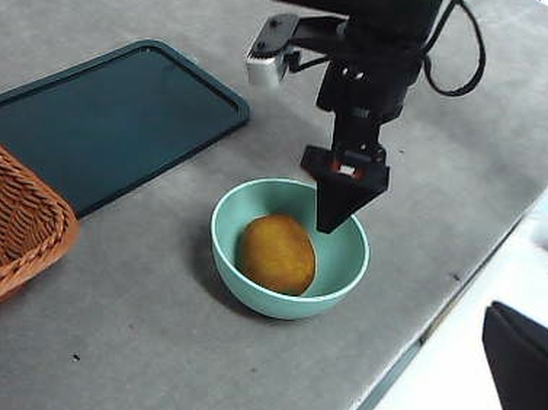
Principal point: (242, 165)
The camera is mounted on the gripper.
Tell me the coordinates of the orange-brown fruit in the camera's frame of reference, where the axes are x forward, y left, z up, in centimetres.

[48.6, -2.6, -6.5]

